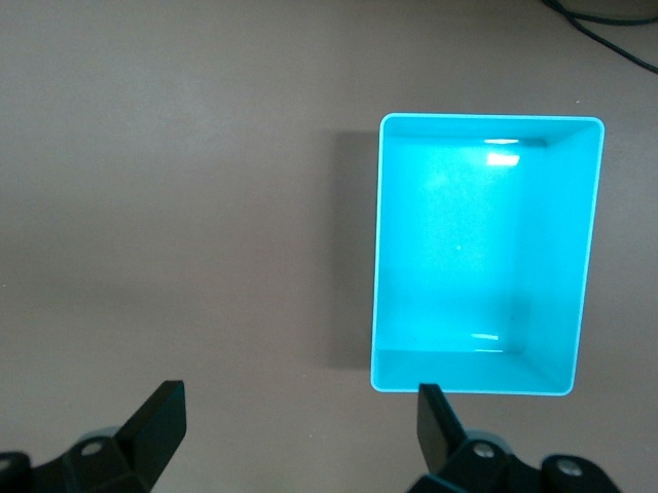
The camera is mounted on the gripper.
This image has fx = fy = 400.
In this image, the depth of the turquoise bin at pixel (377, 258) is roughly 45.8 cm.
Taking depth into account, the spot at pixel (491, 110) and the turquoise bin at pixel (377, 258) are 25.6 cm apart.
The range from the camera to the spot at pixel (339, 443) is 59.7 cm.
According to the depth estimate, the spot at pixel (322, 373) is 58.1 cm from the camera.
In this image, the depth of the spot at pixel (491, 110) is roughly 51.9 cm.
